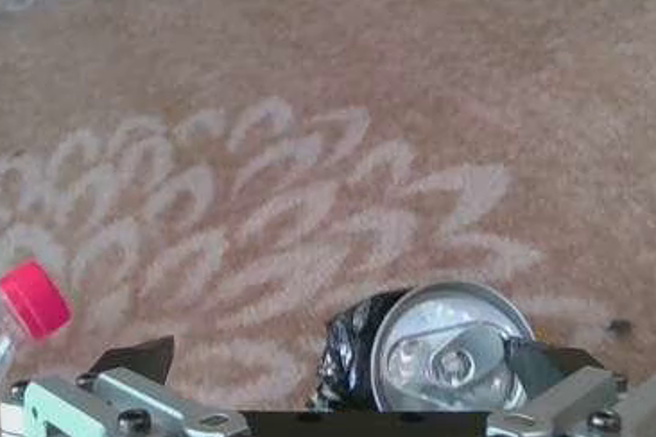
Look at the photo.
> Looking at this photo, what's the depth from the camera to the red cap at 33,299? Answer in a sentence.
Seen from the camera, the red cap at 33,299 lies at a depth of 28.4 cm.
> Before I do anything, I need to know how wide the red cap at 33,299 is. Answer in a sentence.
Width-wise, the red cap at 33,299 comes in at 2.0 cm.
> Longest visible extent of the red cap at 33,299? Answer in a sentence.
The length of the red cap at 33,299 is about 3.1 cm.
